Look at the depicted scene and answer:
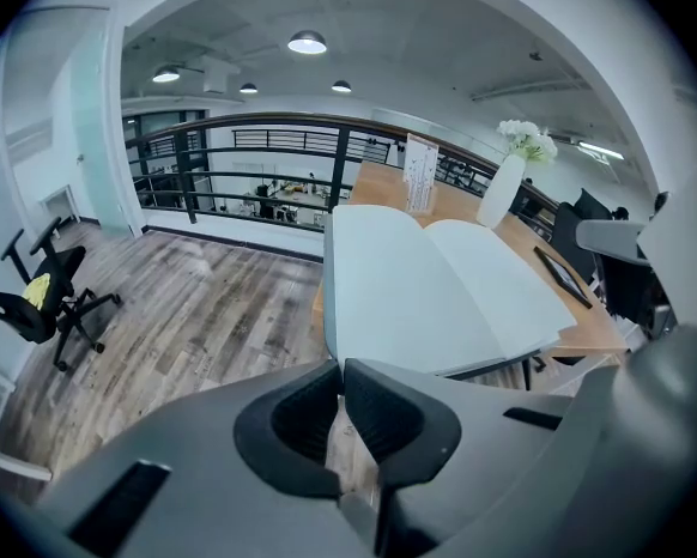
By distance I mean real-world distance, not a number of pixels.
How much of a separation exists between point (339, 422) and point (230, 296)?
92.5cm

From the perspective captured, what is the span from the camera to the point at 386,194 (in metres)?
0.412

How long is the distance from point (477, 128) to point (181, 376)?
7882 millimetres

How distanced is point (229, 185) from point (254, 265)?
5141 mm

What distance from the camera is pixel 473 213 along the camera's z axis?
50.8 centimetres

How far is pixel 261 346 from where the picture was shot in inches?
32.72

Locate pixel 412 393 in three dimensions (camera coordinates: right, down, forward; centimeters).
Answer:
(2.7, 4.8, 6.7)

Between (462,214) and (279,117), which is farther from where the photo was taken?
(279,117)

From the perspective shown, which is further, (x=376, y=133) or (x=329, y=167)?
(x=329, y=167)

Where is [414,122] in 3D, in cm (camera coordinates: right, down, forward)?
(213.7, -484.9, 441.1)

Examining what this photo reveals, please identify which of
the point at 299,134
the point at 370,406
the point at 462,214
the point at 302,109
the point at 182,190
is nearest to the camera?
the point at 370,406

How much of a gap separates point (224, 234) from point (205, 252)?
8.85 inches

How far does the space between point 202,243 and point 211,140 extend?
6145mm

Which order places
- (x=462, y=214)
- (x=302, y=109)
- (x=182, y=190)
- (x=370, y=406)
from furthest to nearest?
1. (x=302, y=109)
2. (x=182, y=190)
3. (x=462, y=214)
4. (x=370, y=406)

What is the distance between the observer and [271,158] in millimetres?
5179

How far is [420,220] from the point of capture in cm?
33.3

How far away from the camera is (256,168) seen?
17.291 ft

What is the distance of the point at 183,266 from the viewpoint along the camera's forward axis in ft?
3.598

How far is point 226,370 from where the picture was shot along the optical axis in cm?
70.1

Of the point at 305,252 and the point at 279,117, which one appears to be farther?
the point at 305,252

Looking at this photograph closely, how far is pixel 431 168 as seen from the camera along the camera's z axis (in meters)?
0.309

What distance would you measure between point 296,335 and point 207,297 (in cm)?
63.4

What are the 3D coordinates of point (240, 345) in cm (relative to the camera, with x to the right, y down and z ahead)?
(-54.7, 34.3, 80.6)
